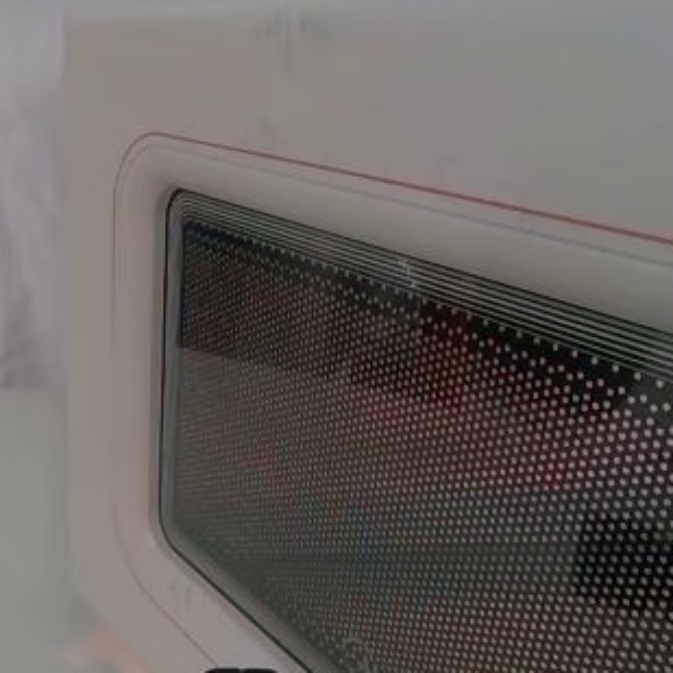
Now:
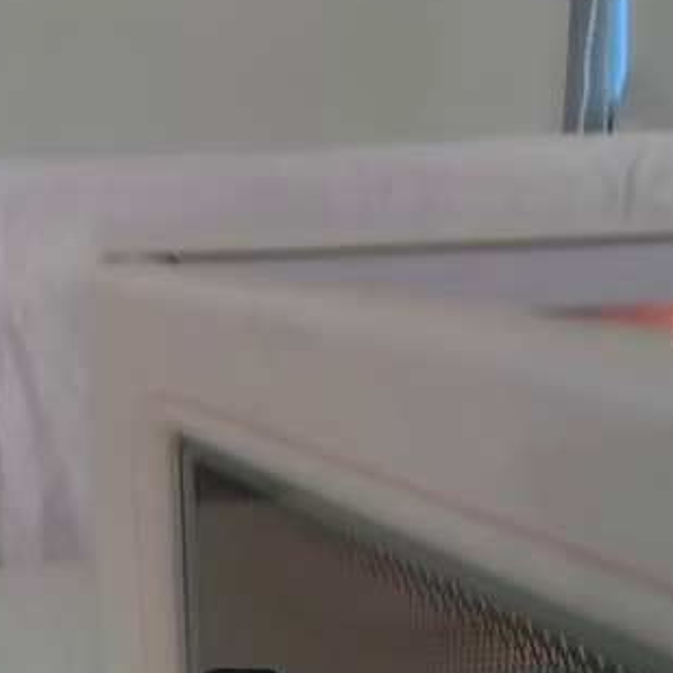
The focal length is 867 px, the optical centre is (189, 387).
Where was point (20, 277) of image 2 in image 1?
out of view
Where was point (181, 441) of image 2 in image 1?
[172, 193]
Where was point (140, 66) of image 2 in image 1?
out of view
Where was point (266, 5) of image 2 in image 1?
out of view
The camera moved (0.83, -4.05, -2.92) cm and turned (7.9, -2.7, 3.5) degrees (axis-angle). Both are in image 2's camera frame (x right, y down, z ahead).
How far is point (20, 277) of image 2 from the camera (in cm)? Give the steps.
In image 1: out of view, so can't triangulate
Depth ≈ 68.3 cm
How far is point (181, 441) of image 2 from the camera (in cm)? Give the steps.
In image 1: (172, 193)
Lens distortion: small
Without the rotation = (172, 193) rotated by (-7.9, 2.7, -3.5) degrees = (205, 316)
Parallax in y = 316 − 441 = -125 px
Pixels from centre = 316 − 387 = -71 px
Depth = (focal length × move down − pixels from centre × move ahead) ÷ parallax = (867 × (-4.05) − (-71) × (-2.92)) ÷ (-125) = (-3511.35 − 207.32) ÷ (-125) = -3718.67 ÷ (-125) = 29.7 cm
